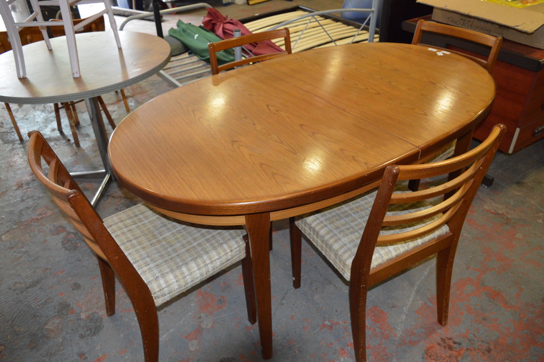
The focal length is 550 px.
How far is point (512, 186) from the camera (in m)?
2.581
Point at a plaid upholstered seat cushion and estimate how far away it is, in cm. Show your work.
Location: (351, 228)
Endpoints: (304, 234), (446, 225)
Size in the image = √((446 − 304)² + (234 − 225)²) = 142 px
Actual size ≈ 46.2 cm
Distance from the camera = focal length × actual size / size in the image = 550 × 46.2 / 142 = 178.9 cm
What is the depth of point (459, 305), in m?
2.022
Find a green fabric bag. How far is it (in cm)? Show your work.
Location: (200, 42)
Endpoints: (170, 27), (233, 61)
Size in the image = √((233 − 170)² + (61 − 27)²) = 72 px
Actual size ≈ 48.9 cm
Distance from the camera = focal length × actual size / size in the image = 550 × 48.9 / 72 = 373.5 cm
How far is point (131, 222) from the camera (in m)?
1.805
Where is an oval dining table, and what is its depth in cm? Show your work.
Location: (293, 138)
Endpoints: (122, 184), (492, 78)
Size in the image = √((492 − 122)² + (184 − 78)²) = 385 px
Actual size ≈ 123.3 cm
Distance from the camera = focal length × actual size / size in the image = 550 × 123.3 / 385 = 176.1 cm
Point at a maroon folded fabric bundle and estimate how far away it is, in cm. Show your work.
Location: (229, 29)
Endpoints: (205, 16), (282, 51)
Size in the image = √((282 − 205)² + (51 − 16)²) = 85 px
Actual size ≈ 58.8 cm
Distance from the camera = focal length × actual size / size in the image = 550 × 58.8 / 85 = 380.5 cm
